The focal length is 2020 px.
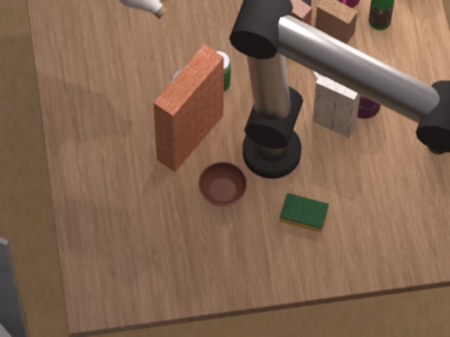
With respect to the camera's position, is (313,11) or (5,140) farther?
(5,140)

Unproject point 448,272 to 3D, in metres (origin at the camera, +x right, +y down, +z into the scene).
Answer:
(0.514, 0.238, 4.642)

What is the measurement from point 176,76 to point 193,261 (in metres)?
0.444

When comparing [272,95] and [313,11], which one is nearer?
[272,95]

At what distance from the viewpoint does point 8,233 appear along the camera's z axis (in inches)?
221.69

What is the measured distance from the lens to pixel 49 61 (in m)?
4.888

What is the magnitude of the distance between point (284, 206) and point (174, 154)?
282 millimetres

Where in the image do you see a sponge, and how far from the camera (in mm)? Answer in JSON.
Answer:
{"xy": [304, 212], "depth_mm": 4680}

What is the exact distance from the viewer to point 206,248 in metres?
4.666

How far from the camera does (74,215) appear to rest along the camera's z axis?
4.702 metres

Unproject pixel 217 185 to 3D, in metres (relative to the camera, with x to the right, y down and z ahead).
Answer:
(-0.017, 0.040, 4.735)

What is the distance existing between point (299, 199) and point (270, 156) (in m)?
0.119

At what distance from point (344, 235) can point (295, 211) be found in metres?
0.125

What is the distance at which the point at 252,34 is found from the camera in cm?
420.3

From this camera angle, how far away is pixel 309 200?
469.4 cm

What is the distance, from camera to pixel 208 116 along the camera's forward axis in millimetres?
4726

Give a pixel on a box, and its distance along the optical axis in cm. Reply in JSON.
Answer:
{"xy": [335, 107], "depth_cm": 470.0}

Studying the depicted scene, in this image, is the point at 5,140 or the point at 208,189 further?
the point at 5,140

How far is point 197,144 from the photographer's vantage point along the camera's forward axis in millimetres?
4783
